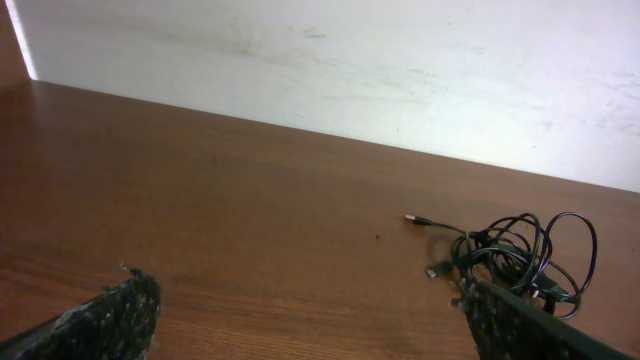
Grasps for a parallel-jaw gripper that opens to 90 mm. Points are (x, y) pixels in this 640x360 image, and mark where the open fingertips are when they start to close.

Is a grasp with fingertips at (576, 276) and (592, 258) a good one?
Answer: No

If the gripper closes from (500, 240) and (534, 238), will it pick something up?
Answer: Yes

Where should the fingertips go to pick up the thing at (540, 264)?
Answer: [[561, 263], [608, 270]]

